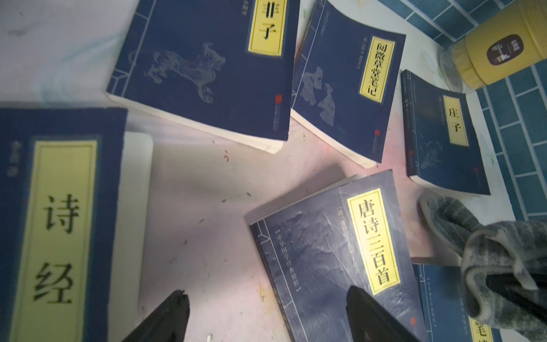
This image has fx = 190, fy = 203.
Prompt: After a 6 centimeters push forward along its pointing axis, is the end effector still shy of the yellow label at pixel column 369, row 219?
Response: yes

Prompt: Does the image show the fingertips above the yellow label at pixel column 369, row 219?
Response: No.

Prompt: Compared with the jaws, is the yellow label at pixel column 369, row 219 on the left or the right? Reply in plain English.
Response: My answer: right.

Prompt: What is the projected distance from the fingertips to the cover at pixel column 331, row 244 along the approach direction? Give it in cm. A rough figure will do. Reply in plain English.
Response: 7 centimeters from the fingertips.

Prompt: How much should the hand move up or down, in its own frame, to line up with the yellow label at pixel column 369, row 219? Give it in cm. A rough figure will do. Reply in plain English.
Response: In the end effector's frame, the vertical correction needed to align with the yellow label at pixel column 369, row 219 is 2 centimeters down.

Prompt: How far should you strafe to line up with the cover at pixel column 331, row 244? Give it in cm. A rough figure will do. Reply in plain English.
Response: Roughly 6 centimeters to the right for the cover at pixel column 331, row 244.

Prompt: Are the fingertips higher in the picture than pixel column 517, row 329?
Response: Yes.

